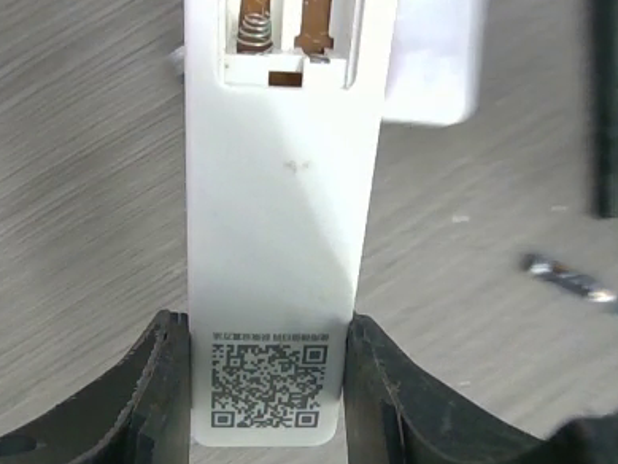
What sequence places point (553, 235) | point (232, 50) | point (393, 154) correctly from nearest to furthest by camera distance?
point (232, 50), point (393, 154), point (553, 235)

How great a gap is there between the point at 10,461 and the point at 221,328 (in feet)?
0.220

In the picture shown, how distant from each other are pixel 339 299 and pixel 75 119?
167 mm

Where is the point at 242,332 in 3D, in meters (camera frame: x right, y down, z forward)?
(-0.014, 0.021, 0.129)

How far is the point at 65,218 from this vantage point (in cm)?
25.1

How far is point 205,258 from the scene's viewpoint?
0.396 ft

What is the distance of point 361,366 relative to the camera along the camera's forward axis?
111 mm

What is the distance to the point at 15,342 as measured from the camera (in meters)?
0.250

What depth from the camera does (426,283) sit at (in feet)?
0.939

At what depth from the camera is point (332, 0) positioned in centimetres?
10.5

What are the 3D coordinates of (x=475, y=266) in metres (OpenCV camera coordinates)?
(0.077, 0.016, 0.290)

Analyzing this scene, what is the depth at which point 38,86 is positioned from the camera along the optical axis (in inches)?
9.61

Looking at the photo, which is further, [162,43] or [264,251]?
[162,43]

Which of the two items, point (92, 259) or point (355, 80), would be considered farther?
point (92, 259)

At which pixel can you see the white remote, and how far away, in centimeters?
[283,186], 11.5 centimeters

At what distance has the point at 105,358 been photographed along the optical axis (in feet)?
0.848

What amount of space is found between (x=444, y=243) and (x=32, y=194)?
178 millimetres

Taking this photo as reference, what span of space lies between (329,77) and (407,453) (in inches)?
2.48
